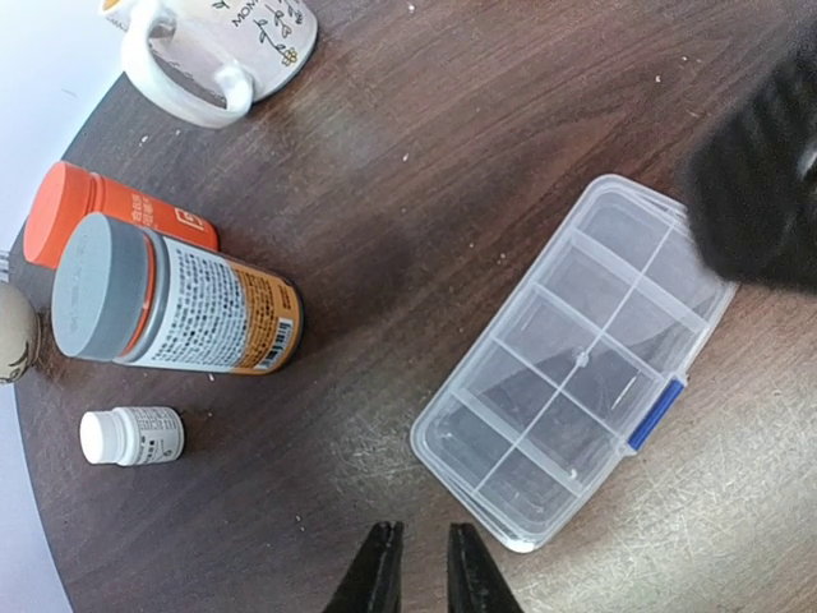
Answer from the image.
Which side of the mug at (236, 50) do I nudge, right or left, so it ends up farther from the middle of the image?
right
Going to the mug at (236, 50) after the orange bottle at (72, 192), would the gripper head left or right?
right
